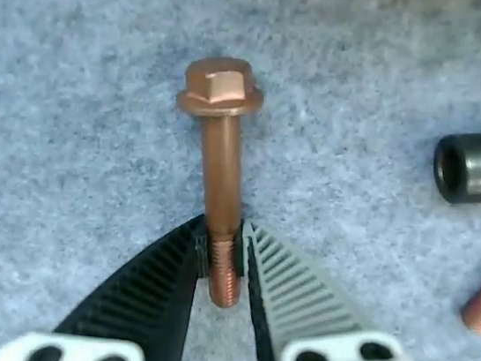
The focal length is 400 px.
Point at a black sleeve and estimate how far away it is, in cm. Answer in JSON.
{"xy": [480, 168], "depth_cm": 9.3}
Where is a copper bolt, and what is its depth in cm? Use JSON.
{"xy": [220, 144], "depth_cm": 9.2}
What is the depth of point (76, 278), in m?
0.12
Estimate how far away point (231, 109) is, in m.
0.08
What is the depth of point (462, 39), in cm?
8.8
